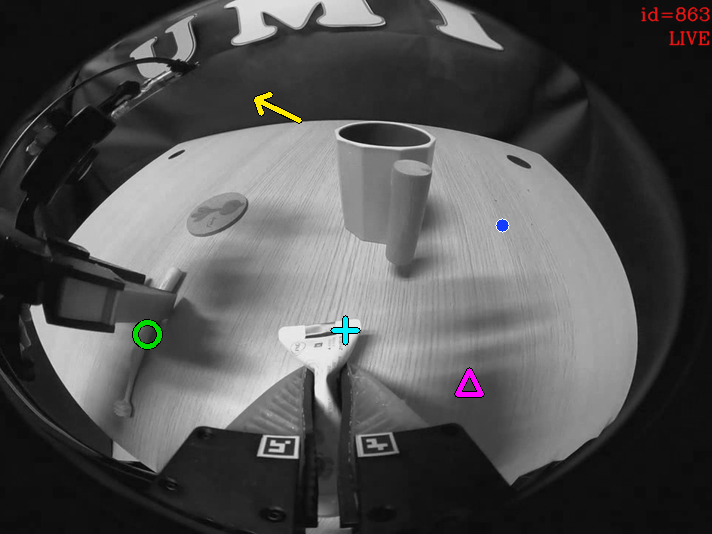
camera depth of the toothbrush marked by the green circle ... 14.5 cm.
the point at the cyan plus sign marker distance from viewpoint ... 13.8 cm.
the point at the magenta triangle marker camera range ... 13.3 cm.
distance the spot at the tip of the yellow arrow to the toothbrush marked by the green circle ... 63.5 cm.
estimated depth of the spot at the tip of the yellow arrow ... 42.7 cm.
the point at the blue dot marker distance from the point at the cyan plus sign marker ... 21.7 cm.
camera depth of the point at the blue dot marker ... 22.8 cm.
